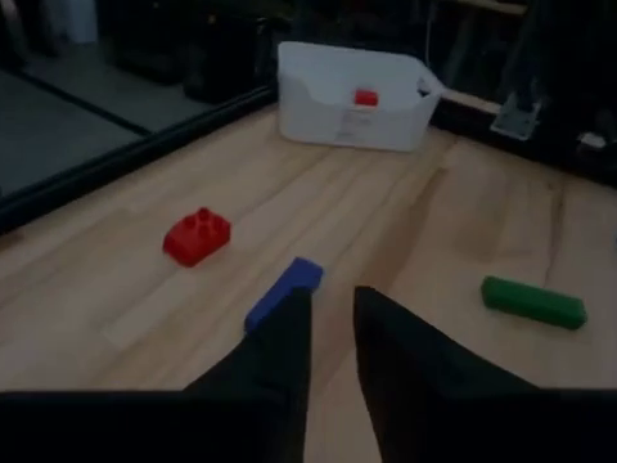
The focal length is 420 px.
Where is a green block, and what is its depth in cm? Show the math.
Pixel: (514, 297)
Opposite edges: (529, 318), (537, 288)
Span in pixels = √((537 − 529)² + (318 − 288)²) = 31 px
Physical span ≈ 2.5 cm
Distance from the camera = focal length × physical span ÷ span in pixels = 420 × 2.5 ÷ 31 = 33.9 cm
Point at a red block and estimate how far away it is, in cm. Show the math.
Pixel: (197, 236)
Opposite edges: (171, 255), (221, 218)
Span in pixels = √((221 − 171)² + (255 − 218)²) = 62 px
Physical span ≈ 5.1 cm
Distance from the camera = focal length × physical span ÷ span in pixels = 420 × 5.1 ÷ 62 = 34.5 cm
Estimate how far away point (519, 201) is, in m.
0.468
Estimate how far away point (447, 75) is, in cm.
272.2
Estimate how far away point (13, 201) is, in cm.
33.5
